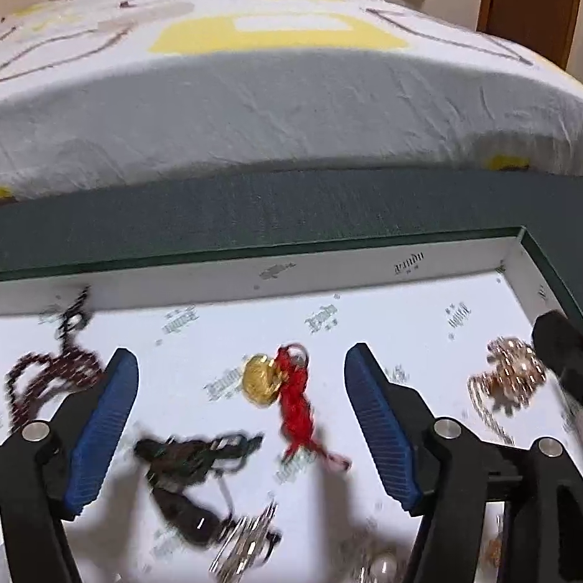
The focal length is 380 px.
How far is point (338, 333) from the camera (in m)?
0.183
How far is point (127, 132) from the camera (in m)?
0.319
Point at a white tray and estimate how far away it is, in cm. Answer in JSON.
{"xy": [429, 306], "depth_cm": 19.0}
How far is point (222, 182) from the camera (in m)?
0.316
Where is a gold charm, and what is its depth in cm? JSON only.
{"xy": [259, 381], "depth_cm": 16.1}
